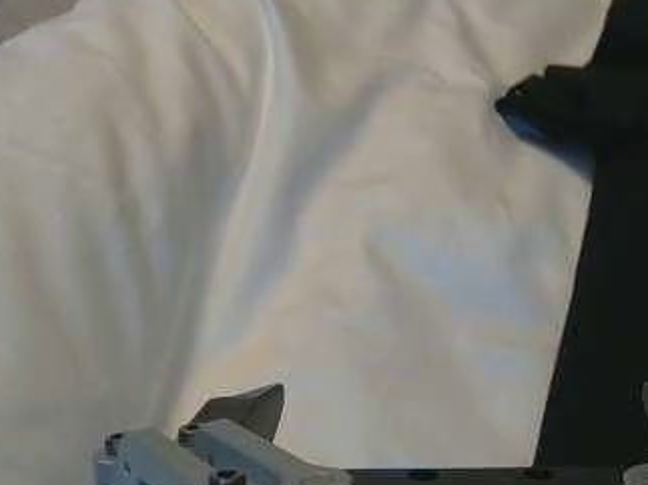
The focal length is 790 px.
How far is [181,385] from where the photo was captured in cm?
32.7

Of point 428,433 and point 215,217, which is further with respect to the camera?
point 215,217

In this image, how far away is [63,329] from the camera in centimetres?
28.5

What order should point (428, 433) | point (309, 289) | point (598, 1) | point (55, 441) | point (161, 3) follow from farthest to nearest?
point (598, 1) → point (161, 3) → point (309, 289) → point (428, 433) → point (55, 441)

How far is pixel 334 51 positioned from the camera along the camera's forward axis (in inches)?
18.97

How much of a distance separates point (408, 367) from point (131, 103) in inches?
6.99

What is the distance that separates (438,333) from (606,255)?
0.100m

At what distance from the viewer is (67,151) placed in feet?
1.117

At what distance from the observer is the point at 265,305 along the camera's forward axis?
35.6cm

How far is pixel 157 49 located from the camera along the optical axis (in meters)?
0.416

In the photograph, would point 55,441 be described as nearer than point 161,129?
Yes

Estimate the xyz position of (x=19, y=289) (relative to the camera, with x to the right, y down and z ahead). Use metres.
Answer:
(-0.103, 0.016, 0.285)

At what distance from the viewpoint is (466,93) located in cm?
47.6

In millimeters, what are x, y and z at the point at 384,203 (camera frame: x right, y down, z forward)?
(31, -20, 395)

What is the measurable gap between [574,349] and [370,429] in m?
0.097

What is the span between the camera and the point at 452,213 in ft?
1.281

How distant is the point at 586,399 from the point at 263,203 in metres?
0.179

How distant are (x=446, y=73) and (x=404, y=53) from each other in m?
0.031

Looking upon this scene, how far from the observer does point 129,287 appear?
1.040 ft

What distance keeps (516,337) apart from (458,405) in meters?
0.046

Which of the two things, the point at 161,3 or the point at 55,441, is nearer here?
the point at 55,441

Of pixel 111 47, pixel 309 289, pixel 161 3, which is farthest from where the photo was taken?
pixel 161 3

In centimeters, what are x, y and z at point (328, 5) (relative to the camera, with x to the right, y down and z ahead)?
(0.3, -15.6, 51.9)
